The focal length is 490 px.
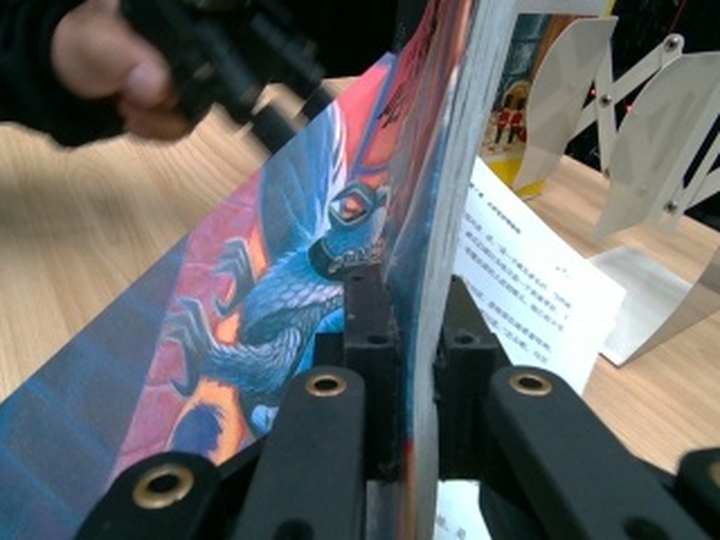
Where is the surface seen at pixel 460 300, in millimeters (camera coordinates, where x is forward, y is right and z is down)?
(95, 19, 6)

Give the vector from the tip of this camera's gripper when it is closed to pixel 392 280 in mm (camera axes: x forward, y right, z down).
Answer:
(-7, -2, -4)

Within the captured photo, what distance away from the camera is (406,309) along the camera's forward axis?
89 mm

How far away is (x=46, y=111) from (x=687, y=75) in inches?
16.14

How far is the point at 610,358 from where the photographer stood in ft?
0.97

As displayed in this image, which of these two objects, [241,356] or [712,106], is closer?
[241,356]

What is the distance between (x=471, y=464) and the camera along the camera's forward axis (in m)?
0.08

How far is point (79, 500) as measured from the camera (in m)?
0.15

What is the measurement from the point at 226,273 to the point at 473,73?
114 millimetres

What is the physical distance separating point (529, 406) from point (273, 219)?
11.7 centimetres

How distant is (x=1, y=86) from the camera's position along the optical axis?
0.27 metres

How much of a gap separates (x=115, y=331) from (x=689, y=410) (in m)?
0.30

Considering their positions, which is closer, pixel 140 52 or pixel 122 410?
pixel 122 410

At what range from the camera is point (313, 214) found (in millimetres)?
164

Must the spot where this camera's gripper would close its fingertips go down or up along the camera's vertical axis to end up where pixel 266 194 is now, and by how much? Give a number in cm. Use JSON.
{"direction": "up", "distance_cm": 3.2}

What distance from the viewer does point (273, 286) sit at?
0.529ft

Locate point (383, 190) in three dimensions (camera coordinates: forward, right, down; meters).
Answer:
(0.160, 0.008, -0.026)

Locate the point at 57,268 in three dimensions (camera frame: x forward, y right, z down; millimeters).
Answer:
(302, -188, -1)

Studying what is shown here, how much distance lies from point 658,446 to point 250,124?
0.870 ft

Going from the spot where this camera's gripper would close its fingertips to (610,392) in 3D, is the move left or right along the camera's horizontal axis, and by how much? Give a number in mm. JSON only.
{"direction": "right", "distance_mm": 134}

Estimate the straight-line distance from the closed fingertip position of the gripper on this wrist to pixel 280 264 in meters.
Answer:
0.06

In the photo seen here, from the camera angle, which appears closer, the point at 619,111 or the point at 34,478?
the point at 34,478

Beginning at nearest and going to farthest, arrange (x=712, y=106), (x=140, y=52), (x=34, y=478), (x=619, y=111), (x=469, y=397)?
(x=469, y=397) → (x=34, y=478) → (x=140, y=52) → (x=712, y=106) → (x=619, y=111)

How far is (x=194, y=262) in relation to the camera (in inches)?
6.44

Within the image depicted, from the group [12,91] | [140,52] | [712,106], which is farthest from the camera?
[712,106]

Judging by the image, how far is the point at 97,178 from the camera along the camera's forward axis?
391mm

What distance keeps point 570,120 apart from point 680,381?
23.6 cm
